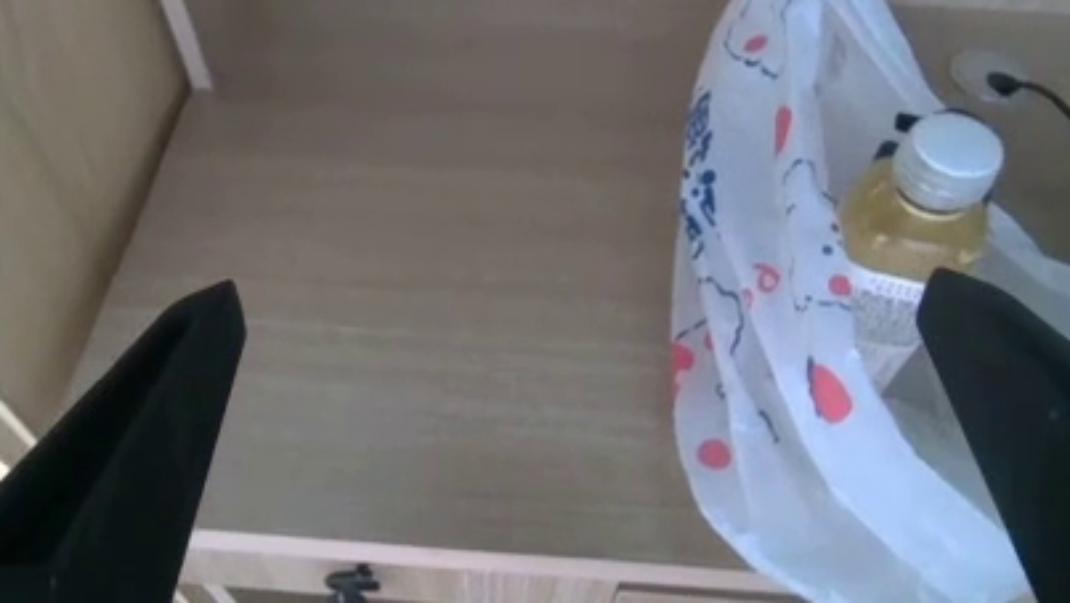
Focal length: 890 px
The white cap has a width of 37 millimetres.
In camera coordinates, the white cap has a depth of 339 millimetres.
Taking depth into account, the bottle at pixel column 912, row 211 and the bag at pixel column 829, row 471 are 114 millimetres apart.
